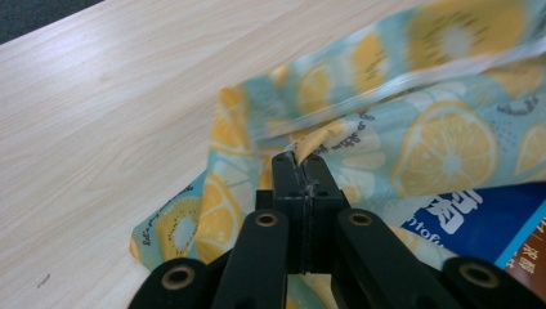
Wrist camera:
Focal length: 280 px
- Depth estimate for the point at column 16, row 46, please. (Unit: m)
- It's about 0.249 metres away.
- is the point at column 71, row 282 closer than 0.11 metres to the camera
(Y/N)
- N
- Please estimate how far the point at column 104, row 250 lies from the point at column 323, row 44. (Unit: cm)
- ~26.3 centimetres
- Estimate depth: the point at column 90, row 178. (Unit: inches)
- Somewhere near 8.3 inches.
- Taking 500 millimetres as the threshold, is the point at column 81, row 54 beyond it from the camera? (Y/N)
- N
